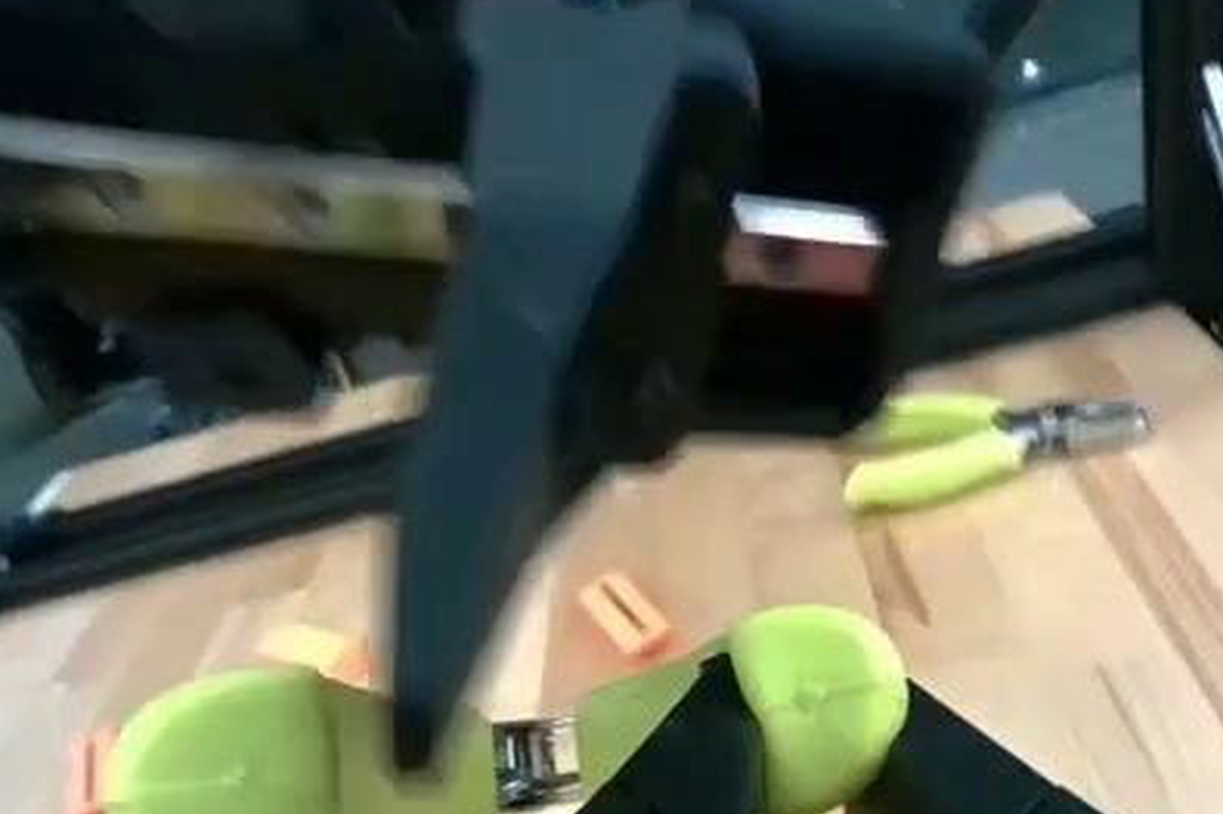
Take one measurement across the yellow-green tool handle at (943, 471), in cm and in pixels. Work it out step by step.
Actual size ≈ 8.0 cm
Opposite edges: (845, 497), (1022, 451)
Apparent size = √((1022 − 845)² + (497 − 451)²) = 183 px
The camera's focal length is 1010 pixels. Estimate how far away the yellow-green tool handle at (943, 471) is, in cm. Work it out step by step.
Distance from the camera = focal length × actual size / apparent size = 1010 × 8.0 / 183 = 44.2 cm
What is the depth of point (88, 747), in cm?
47.3
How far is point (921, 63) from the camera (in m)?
0.12
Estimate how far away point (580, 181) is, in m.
0.10
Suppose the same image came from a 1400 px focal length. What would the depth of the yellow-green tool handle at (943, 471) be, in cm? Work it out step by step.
Distance from the camera = focal length × actual size / apparent size = 1400 × 8.0 / 183 = 61.2 cm
